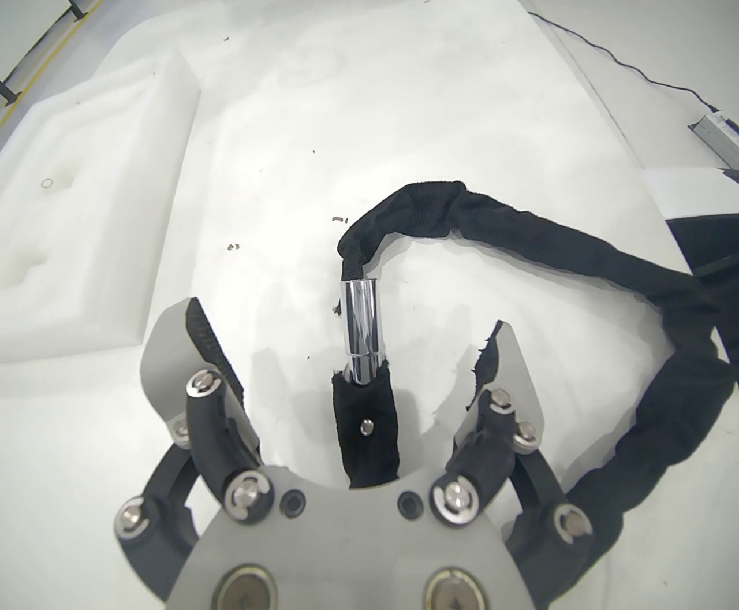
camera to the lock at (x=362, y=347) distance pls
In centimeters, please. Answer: 12.4 centimeters
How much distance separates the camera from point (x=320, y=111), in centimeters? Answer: 24.7 centimeters
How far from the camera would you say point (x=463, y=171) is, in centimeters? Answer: 19.5 centimeters
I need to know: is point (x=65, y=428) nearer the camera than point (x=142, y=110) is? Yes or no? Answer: yes
